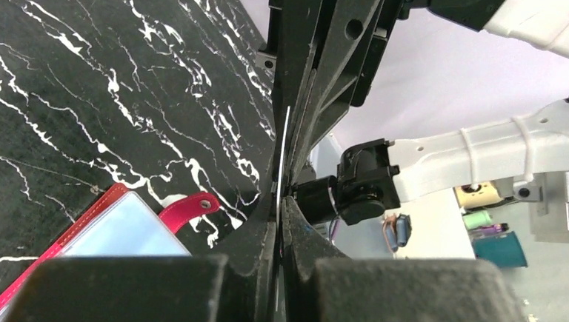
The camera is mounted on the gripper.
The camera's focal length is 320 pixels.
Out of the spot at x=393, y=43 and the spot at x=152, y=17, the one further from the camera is the spot at x=393, y=43.
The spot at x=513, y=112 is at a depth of 63.8 cm.
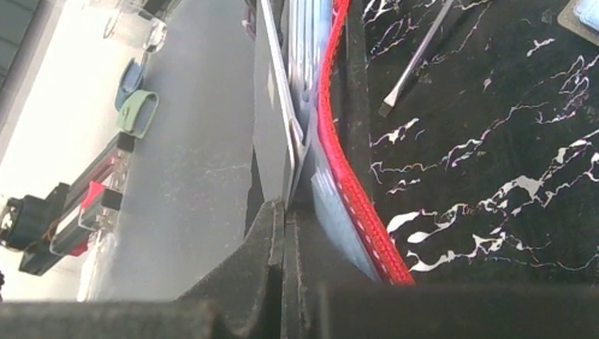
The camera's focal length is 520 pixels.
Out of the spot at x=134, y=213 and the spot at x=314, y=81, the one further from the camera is the spot at x=134, y=213.
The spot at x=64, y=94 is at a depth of 229.2 cm.
